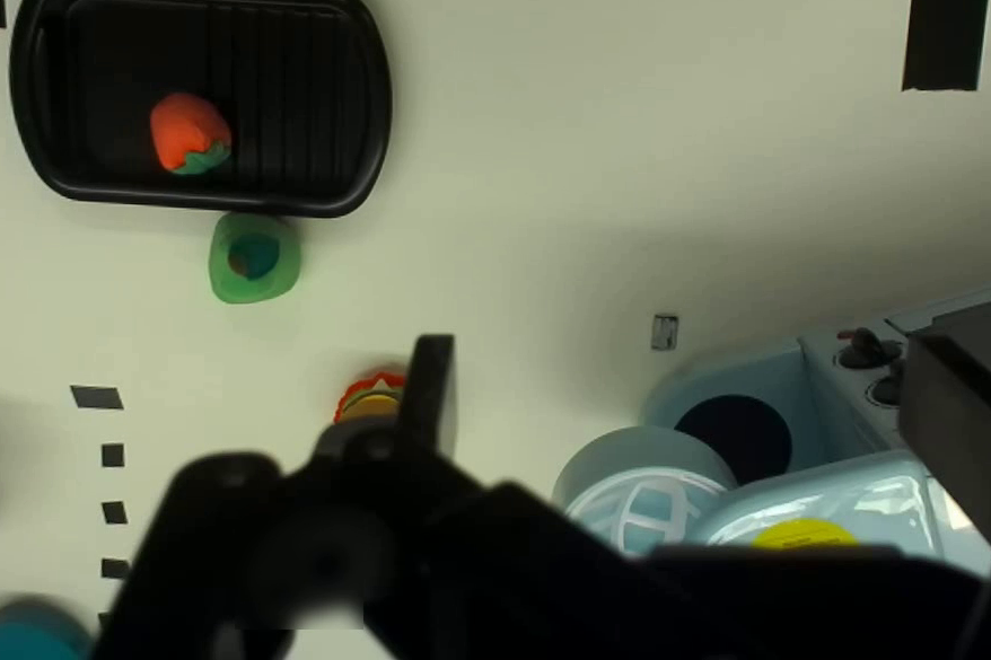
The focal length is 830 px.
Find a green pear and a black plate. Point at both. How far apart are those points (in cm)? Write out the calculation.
Green pear: at (256, 258), depth ≈ 53.4 cm
Black plate: at (307, 90), depth ≈ 56.9 cm
Offset in the image plane ≈ 11.8 cm
Depth offset = 56.9 - 53.4 = 3.5 cm
Total distance = √(offset in the image plane² + depth offset²) = √(11.8² + 3.5²) = 12.3 cm
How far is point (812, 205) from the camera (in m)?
0.58
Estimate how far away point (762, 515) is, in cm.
40.6
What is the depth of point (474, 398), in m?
0.63
